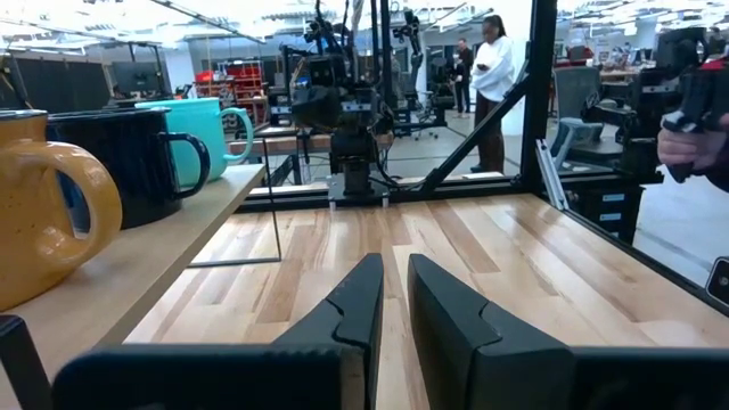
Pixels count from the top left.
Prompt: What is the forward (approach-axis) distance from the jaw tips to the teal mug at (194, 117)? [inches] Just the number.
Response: 12.2

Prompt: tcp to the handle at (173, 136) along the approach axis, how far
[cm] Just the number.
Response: 21.8

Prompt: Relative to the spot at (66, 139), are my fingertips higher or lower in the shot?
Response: Lower.

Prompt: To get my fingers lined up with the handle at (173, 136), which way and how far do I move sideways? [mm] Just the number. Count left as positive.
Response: 176

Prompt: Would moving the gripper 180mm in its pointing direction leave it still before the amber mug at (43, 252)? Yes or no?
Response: No.

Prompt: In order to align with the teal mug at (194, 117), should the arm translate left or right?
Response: left

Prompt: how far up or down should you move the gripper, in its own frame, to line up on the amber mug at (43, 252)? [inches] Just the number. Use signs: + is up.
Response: -1.4

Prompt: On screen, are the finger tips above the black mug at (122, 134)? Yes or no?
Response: No.

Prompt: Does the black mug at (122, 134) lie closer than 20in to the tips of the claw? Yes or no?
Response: Yes.

